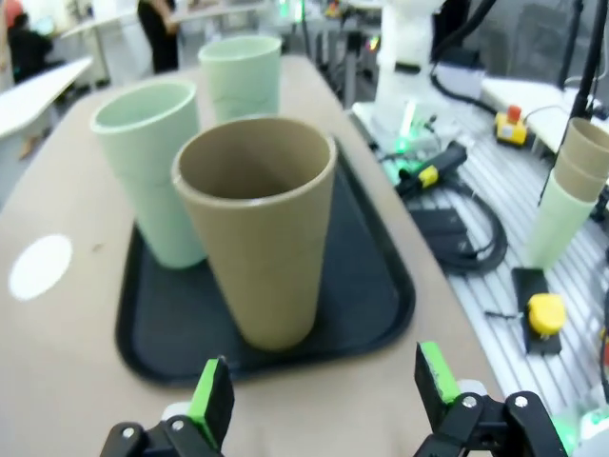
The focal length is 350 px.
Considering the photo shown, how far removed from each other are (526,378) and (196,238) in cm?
43.9

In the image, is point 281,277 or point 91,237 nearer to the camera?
point 281,277

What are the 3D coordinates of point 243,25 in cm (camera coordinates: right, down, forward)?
(-57.3, -199.9, 287.6)

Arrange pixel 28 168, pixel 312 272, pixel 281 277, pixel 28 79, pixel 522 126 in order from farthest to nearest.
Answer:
pixel 28 79
pixel 522 126
pixel 28 168
pixel 312 272
pixel 281 277

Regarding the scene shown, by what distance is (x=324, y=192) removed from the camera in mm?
171

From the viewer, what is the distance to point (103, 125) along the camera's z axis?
241 mm

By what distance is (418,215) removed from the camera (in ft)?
1.854

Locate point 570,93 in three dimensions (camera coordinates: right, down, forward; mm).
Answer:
(955, -502, 899)

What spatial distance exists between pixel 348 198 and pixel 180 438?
1.102 ft

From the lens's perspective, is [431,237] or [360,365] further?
[431,237]

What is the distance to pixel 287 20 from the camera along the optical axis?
194.0 cm

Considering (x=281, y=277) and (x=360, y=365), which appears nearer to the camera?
(x=281, y=277)

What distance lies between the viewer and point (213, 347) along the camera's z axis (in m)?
0.269

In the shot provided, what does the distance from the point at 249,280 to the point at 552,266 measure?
0.534 metres

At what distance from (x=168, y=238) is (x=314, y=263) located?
157mm

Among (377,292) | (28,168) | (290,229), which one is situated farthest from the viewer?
(28,168)

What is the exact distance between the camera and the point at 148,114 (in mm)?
279

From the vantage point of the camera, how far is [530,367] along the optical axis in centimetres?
37.3

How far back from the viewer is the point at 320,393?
9.56 inches

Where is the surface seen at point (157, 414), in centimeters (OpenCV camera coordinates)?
(-11.3, 13.9, 22.7)

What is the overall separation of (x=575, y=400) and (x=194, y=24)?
4.264 meters

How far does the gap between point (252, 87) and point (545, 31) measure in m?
3.524

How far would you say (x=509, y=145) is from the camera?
75.3 cm
